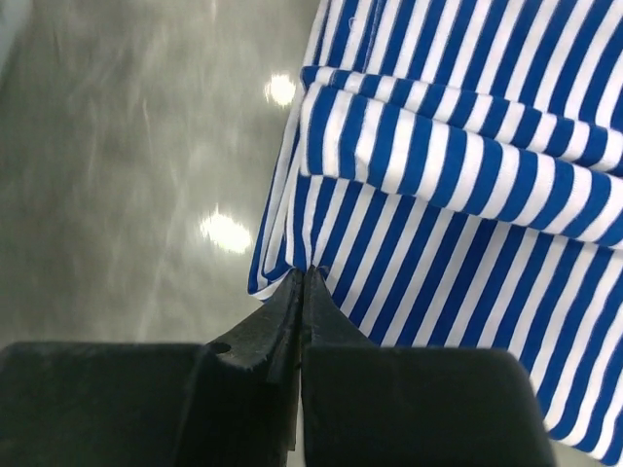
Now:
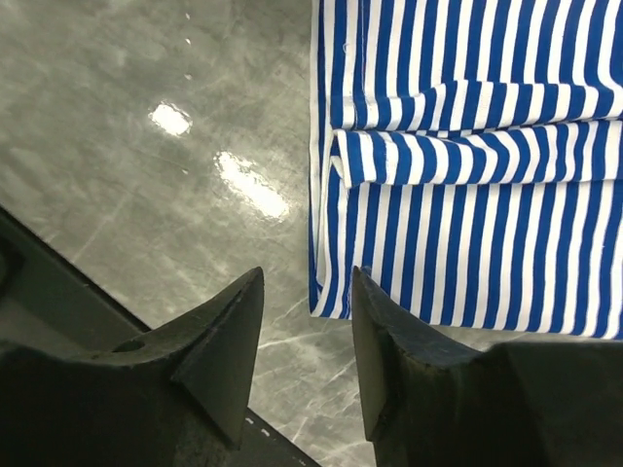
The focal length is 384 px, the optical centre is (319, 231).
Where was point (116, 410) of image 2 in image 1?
on the gripper
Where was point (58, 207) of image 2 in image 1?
out of view
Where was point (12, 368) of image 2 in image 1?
on the gripper
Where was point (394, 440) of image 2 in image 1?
on the gripper
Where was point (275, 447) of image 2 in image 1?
out of view
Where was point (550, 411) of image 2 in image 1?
on the gripper
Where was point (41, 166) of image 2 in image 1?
out of view
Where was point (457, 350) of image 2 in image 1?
on the gripper
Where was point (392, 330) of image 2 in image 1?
on the gripper
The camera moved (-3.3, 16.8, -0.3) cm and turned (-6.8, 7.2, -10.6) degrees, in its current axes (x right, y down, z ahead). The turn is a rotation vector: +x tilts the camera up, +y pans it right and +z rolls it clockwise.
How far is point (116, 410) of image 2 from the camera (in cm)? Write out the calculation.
Match in image 1: it moves with the camera, so can't triangulate
Depth ~ 5.1 cm
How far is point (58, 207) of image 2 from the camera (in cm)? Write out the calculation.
Match in image 1: out of view, so can't triangulate
Depth ~ 20.0 cm
